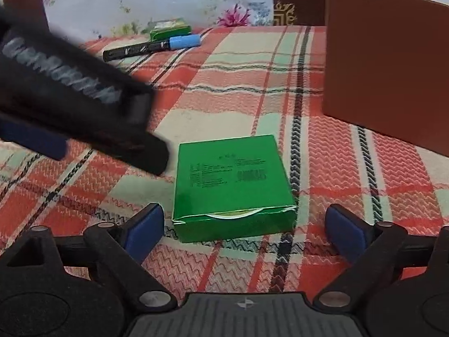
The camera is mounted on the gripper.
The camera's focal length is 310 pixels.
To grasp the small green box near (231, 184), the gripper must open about 56 millimeters.
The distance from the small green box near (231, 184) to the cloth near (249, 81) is 157 millimeters.
